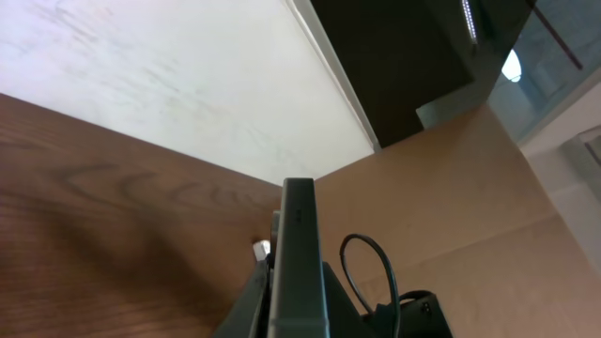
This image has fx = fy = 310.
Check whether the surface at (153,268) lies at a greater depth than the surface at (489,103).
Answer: No
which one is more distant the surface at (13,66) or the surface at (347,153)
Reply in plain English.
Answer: The surface at (347,153) lies farther out.
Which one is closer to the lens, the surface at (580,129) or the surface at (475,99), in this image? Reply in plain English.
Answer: The nearer one is the surface at (475,99).
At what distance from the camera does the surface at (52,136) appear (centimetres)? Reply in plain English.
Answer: Its depth is about 41.1 centimeters.
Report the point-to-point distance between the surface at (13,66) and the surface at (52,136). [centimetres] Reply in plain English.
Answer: Around 9.7 centimeters, point to point.
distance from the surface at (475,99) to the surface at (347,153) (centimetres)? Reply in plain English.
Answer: Looks like 47.1 centimeters.
